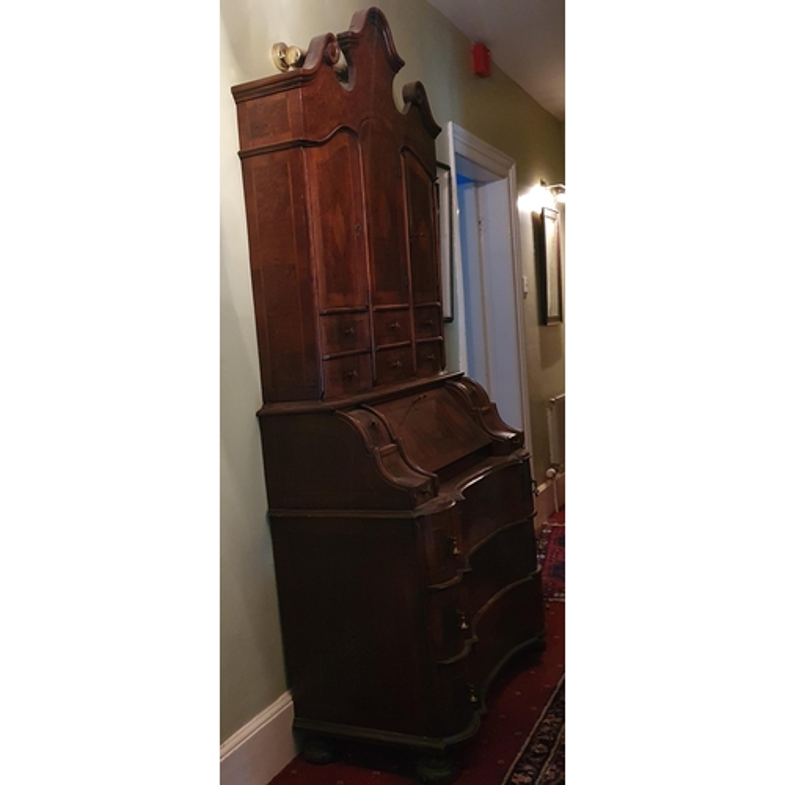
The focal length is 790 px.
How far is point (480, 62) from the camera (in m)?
3.87
